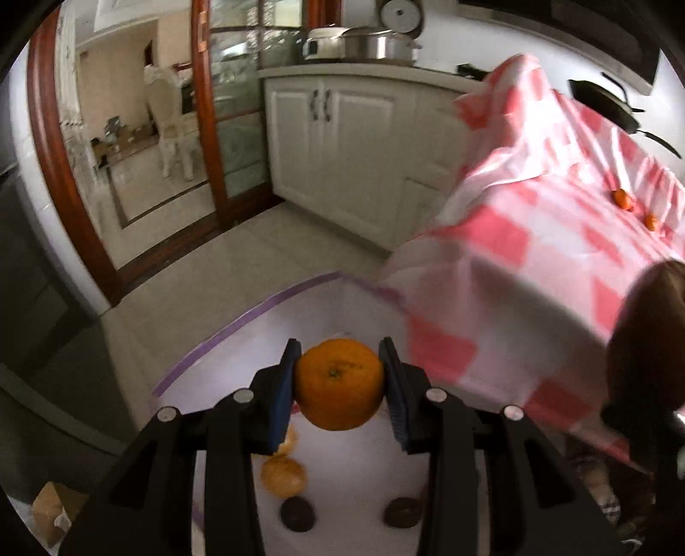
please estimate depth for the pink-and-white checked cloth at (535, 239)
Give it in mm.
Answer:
147 mm
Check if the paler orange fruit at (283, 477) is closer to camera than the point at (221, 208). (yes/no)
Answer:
Yes
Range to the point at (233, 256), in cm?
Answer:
114.3 cm
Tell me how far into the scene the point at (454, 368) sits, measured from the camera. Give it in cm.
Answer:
14.6 cm
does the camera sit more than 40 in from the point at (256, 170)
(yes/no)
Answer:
Yes
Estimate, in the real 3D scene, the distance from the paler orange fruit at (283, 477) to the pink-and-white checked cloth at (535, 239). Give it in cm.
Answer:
28.8 cm
